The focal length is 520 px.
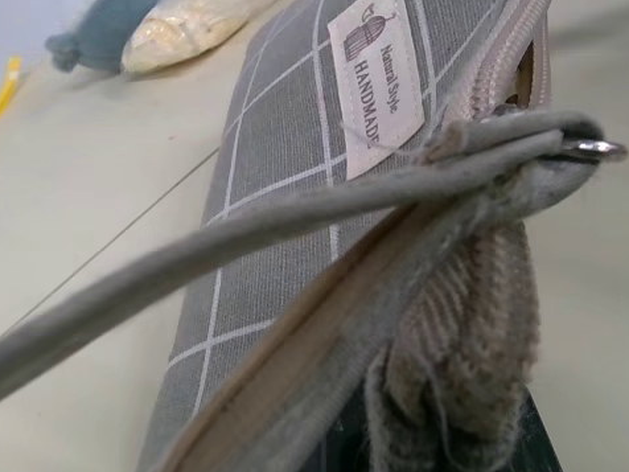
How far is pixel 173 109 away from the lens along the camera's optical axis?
0.318 meters

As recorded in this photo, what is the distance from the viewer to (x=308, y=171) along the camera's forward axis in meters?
0.127

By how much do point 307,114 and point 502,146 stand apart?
0.083 metres

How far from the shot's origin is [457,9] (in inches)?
4.10

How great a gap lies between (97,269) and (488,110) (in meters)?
0.188

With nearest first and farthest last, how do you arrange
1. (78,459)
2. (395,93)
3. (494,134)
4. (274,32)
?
(494,134) → (395,93) → (78,459) → (274,32)

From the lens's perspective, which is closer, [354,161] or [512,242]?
[512,242]

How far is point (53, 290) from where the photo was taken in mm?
217

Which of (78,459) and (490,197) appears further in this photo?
(78,459)

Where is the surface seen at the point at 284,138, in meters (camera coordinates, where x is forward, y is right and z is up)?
(0.141, -0.008, 0.026)

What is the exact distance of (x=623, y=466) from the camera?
3.49 inches

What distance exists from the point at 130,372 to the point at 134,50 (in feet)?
0.861

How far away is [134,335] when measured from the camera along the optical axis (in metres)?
0.174

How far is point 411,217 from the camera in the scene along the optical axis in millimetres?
62

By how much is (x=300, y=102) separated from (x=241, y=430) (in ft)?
0.316

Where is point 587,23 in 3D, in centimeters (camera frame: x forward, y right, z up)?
(21.0, 11.2, 8.8)

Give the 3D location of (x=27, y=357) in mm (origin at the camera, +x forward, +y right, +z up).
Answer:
(70, -38, -16)

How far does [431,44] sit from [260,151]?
0.190 ft

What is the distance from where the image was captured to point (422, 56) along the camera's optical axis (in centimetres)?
11.0

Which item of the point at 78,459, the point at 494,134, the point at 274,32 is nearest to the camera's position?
the point at 494,134

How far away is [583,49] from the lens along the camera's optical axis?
0.196 m

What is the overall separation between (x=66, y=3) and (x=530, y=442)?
414 millimetres

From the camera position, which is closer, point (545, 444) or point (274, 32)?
point (545, 444)
